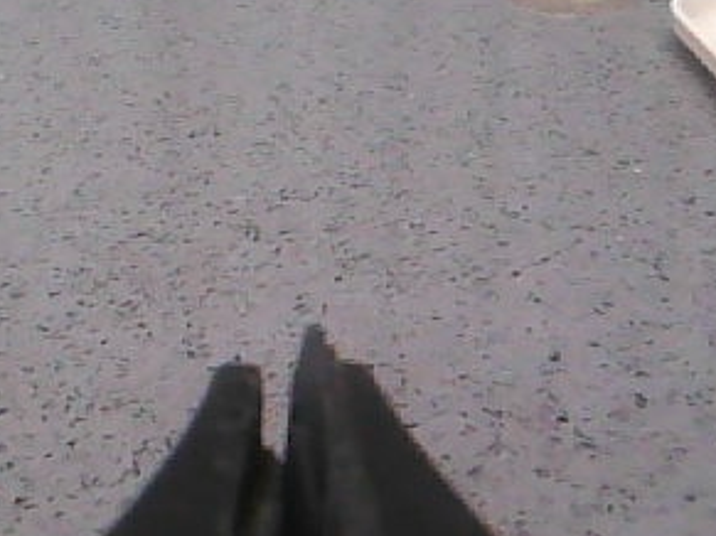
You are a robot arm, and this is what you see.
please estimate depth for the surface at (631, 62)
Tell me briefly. The distance between the lens and the surface at (631, 62) is 39.5cm.
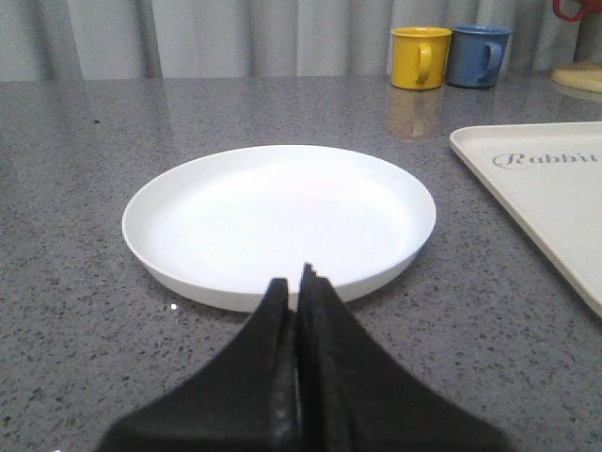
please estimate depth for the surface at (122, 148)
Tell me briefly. The distance between the lens and the surface at (122, 148) is 43.0cm.
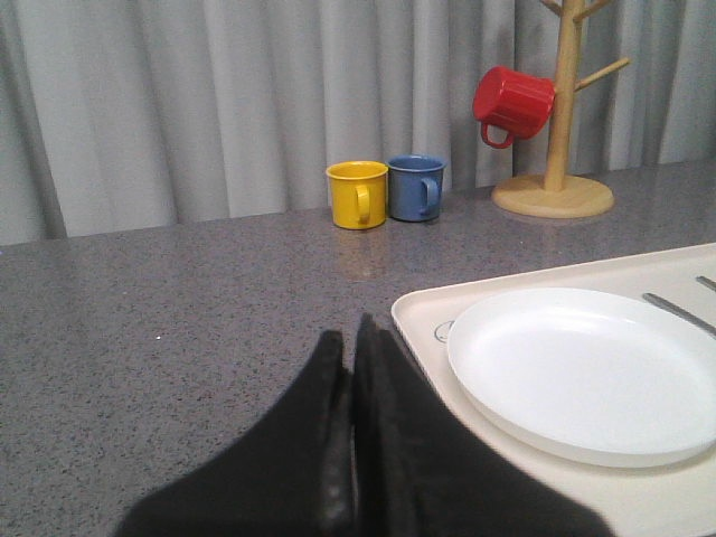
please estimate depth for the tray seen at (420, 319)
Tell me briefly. The distance between the lens and the tray seen at (420, 319) is 47.2cm.
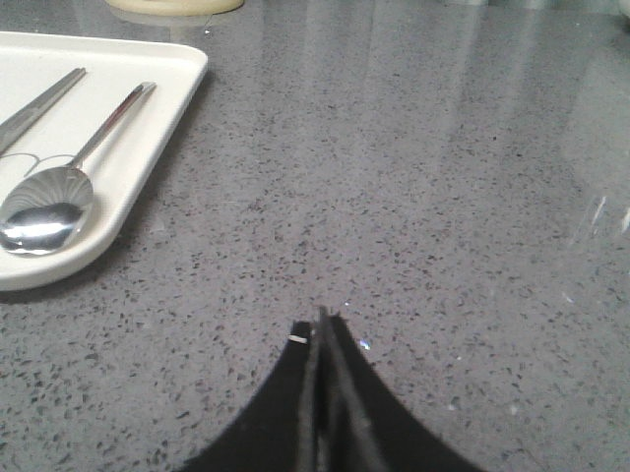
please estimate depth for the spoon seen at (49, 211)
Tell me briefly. The distance between the lens and the spoon seen at (49, 211) is 20.4cm.
